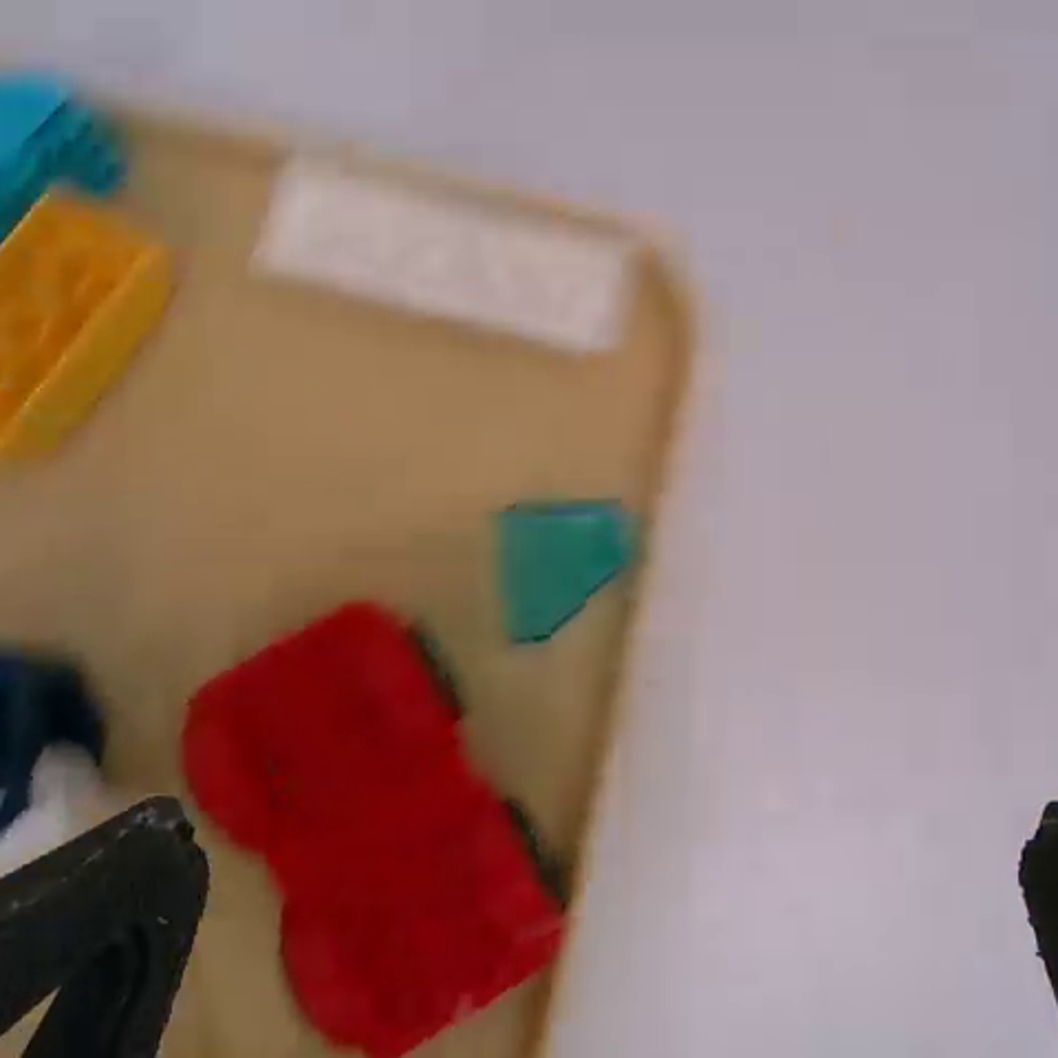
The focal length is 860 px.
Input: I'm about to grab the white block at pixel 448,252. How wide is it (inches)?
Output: The white block at pixel 448,252: about 1.2 inches.
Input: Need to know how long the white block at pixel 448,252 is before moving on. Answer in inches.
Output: Around 3.9 inches, longest side.
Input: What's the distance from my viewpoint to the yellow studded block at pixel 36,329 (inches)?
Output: Around 8.2 inches.
